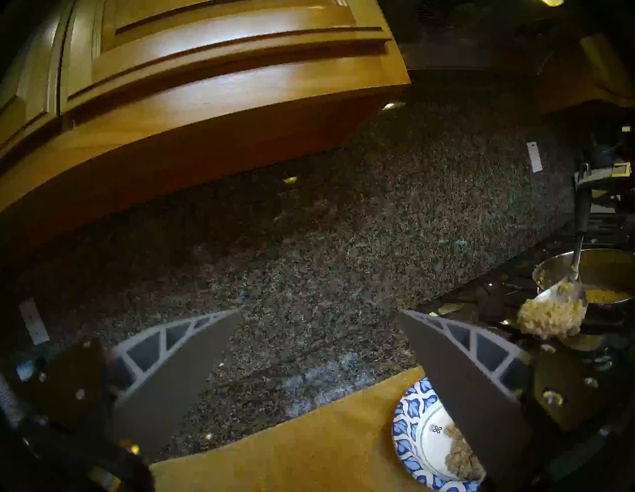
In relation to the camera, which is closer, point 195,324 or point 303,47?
point 195,324

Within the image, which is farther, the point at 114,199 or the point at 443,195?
the point at 443,195

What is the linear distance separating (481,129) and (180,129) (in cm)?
82.8

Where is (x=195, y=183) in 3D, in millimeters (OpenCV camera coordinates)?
(-253, -131, 488)

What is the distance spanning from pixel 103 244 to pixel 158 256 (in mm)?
126

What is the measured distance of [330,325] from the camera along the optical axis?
59.7 cm

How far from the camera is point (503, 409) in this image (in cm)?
5.1

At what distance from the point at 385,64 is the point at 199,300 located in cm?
55.2

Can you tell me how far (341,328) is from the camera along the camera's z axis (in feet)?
1.983

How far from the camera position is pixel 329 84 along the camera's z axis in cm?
28.2

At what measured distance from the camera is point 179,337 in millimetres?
85

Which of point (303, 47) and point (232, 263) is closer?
point (303, 47)

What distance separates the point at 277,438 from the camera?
1.148 feet

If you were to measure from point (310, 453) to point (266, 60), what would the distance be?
0.519 meters

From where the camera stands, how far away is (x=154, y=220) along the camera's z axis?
484 millimetres

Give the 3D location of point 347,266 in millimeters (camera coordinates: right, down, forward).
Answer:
(77, 52, 599)

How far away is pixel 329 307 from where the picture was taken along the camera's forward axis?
0.593 m

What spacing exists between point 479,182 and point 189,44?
0.789m

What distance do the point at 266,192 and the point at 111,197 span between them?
29.8cm

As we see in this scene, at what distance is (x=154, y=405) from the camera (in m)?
0.065

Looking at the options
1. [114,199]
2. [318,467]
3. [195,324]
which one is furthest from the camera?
[114,199]

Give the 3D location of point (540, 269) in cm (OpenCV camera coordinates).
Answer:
(38.0, 4.0, 35.7)

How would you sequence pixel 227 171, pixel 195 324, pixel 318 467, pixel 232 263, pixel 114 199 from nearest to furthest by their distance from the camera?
pixel 195 324
pixel 318 467
pixel 114 199
pixel 227 171
pixel 232 263
